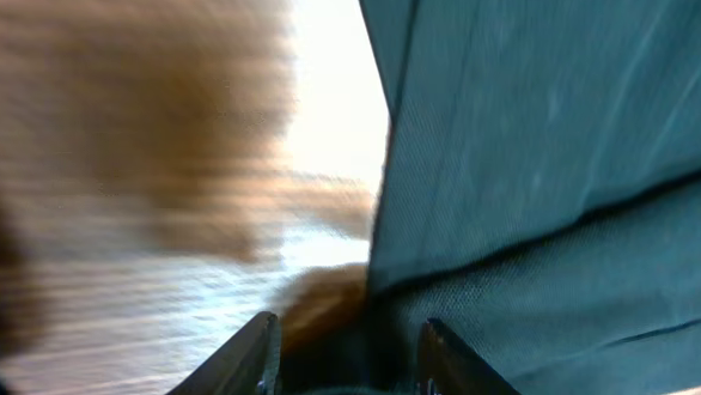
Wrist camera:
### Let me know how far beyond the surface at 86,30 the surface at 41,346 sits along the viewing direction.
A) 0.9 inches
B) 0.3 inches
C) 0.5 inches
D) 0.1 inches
A

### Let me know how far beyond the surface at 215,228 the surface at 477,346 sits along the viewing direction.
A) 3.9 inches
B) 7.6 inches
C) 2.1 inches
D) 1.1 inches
D

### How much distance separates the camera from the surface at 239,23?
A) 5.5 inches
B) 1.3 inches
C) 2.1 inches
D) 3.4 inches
D

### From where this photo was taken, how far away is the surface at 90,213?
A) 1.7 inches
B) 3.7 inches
B

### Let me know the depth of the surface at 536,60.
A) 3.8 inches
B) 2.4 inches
A

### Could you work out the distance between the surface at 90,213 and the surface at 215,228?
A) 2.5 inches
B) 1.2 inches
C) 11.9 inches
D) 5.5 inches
B

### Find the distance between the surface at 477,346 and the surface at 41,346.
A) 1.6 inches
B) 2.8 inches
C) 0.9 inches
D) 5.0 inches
D

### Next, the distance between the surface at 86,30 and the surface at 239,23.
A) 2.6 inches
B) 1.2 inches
B

